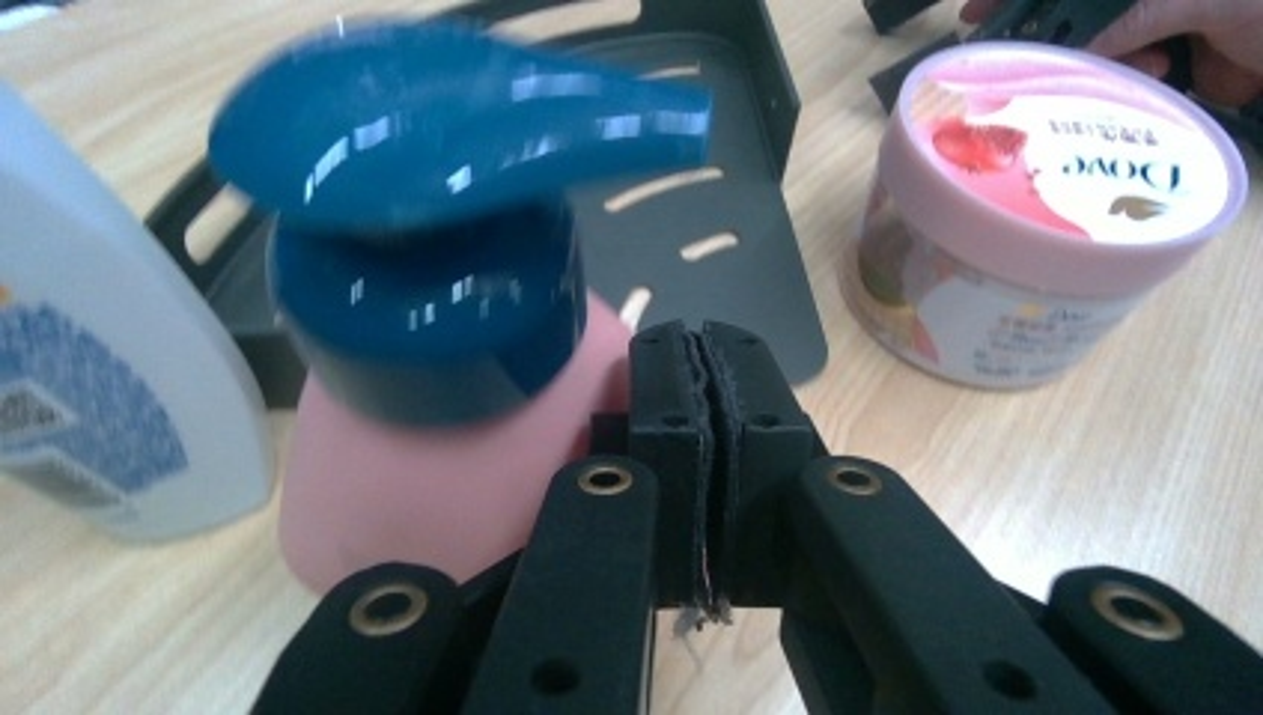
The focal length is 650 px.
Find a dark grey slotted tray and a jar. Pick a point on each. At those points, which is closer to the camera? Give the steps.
Dark grey slotted tray: at (698, 40), depth ≈ 33.8 cm
Jar: at (1058, 186), depth ≈ 17.5 cm
Comparison: 17.5 < 33.8
Answer: jar
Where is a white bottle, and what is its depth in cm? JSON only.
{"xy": [132, 421], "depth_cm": 14.6}
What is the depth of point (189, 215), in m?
0.219
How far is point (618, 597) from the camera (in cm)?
5.6
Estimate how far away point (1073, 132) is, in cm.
18.8
